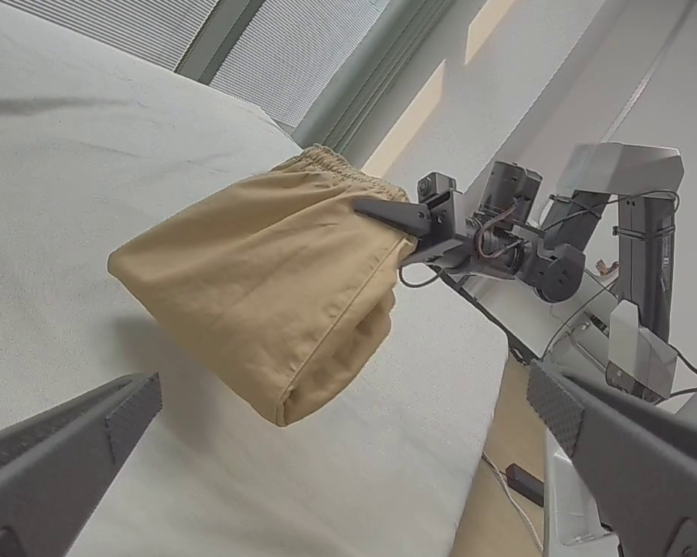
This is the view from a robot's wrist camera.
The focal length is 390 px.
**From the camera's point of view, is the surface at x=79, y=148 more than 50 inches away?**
no

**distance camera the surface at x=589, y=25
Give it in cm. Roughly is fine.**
about 167 centimetres

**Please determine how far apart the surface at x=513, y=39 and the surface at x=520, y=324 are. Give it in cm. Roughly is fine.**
about 194 centimetres

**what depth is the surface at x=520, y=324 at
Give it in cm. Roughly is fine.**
about 276 centimetres

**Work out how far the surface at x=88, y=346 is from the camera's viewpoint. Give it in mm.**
about 329 millimetres

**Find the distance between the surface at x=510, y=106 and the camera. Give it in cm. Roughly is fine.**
about 192 centimetres

